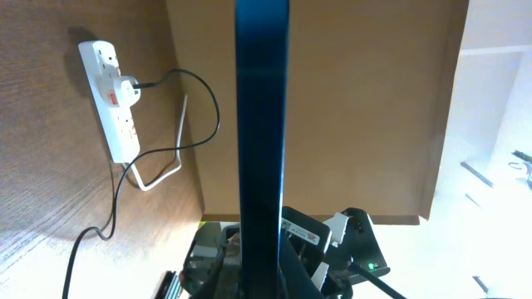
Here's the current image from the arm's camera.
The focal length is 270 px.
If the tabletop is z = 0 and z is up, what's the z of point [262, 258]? Its height is 11.9in.
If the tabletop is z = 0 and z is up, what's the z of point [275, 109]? Its height is 12.1in.
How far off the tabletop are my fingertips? I'd estimate 11.8in.
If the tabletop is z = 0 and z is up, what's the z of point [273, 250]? Its height is 12.0in.
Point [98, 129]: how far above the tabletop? Its height is 0.0in.
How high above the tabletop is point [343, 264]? Its height is 14.2in.
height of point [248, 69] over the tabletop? It's 11.9in up.
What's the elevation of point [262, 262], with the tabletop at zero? Its height is 11.9in.
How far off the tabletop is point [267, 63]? Its height is 12.0in.
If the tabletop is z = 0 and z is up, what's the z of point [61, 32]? Its height is 0.0in.
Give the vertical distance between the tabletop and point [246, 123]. It's 11.8in up.
